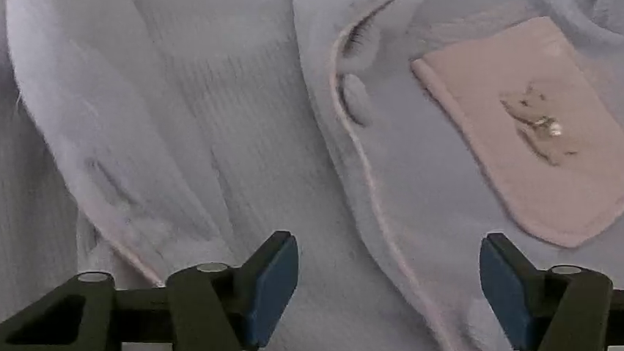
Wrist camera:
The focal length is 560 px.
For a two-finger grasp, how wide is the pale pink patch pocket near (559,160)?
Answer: 11.0 cm
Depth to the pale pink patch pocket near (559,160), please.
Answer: 25.2 cm
